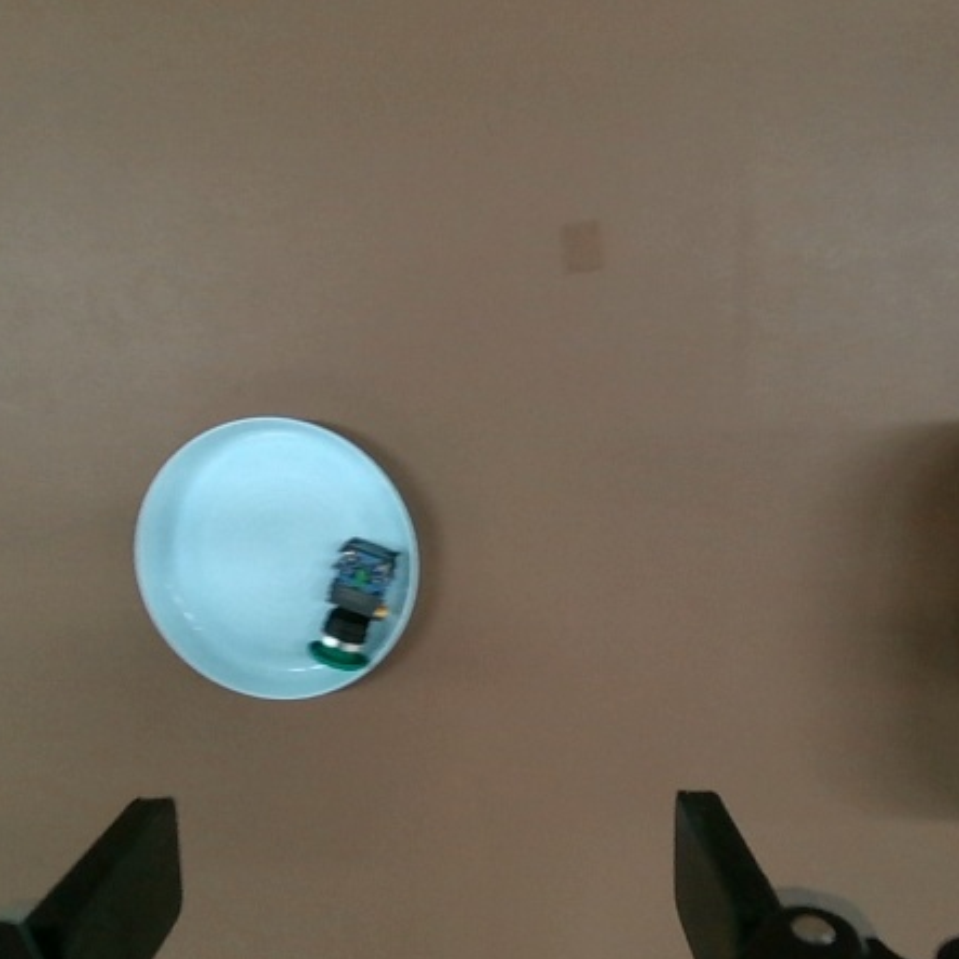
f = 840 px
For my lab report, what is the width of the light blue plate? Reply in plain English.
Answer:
Around 18.5 centimetres, I'd say.
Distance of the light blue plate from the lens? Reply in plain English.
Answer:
Close to 54.9 centimetres.
